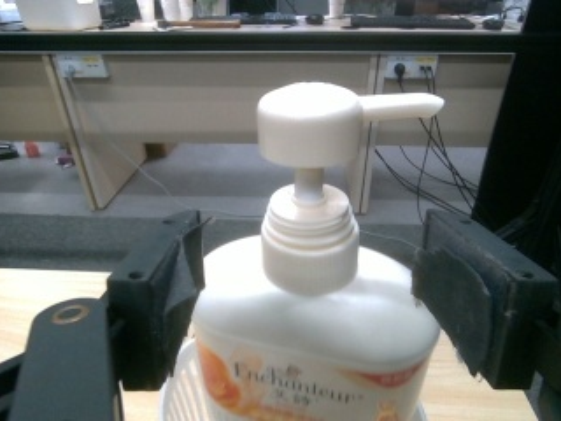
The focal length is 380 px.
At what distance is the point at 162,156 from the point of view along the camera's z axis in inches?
86.62

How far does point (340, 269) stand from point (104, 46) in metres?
0.961

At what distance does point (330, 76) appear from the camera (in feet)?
4.555

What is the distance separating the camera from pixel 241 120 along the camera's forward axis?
1487 millimetres

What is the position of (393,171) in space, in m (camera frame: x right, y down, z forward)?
(0.590, -0.206, 1.992)

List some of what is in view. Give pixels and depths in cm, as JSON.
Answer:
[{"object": "orange label", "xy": [305, 381], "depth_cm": 13.7}]

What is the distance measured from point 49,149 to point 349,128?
2531 mm

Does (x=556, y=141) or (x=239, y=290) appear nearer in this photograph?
(x=239, y=290)

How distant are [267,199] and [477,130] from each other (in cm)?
92.8

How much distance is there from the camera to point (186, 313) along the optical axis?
0.084 meters

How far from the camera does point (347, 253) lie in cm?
13.1

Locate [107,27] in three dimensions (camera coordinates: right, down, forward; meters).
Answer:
(-0.645, -0.685, 1.411)

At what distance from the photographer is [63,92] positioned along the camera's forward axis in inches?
56.44

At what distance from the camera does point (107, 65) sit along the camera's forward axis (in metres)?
1.388

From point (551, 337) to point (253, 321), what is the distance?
0.090 m

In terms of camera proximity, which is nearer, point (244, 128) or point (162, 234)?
point (162, 234)

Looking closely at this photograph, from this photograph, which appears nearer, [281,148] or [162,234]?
[162,234]

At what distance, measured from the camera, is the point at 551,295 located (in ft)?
0.219
